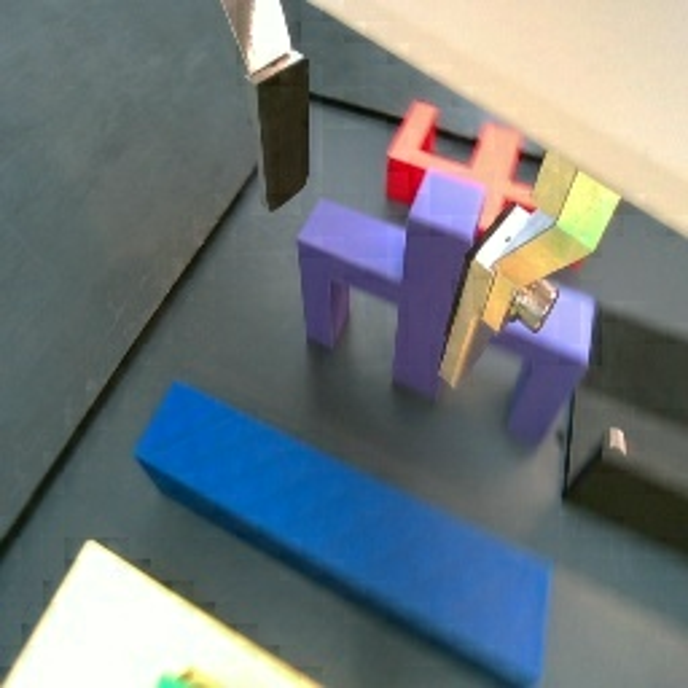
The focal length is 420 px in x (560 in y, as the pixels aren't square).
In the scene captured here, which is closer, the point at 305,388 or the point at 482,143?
the point at 305,388

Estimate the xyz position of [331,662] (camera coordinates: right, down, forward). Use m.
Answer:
(-0.002, 0.113, 0.200)

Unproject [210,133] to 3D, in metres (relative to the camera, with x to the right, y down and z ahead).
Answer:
(-0.102, -0.131, 0.343)

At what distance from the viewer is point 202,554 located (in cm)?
22.5

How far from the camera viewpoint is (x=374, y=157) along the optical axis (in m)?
0.381

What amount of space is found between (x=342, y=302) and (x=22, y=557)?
8.35 inches

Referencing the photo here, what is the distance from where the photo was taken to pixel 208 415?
0.222m

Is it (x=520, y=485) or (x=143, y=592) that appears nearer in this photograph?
(x=143, y=592)

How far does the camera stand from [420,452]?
0.815 ft

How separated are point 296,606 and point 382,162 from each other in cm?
28.4

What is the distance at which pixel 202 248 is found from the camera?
33.4cm

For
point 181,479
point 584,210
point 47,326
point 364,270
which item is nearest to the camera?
point 584,210

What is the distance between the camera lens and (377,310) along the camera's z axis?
299 mm

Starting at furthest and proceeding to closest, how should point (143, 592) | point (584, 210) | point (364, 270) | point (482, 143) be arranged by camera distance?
point (482, 143)
point (364, 270)
point (143, 592)
point (584, 210)

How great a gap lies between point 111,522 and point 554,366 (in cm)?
24.4

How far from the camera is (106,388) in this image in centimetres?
27.6

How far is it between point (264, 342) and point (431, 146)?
0.671ft

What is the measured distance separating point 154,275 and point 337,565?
0.669ft

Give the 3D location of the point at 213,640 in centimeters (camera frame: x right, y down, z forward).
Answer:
(-4.6, 8.3, 15.7)

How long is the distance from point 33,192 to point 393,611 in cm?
26.8

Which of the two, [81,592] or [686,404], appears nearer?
[81,592]

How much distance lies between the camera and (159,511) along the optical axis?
23.7 centimetres

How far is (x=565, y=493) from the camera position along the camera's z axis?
22.9 cm
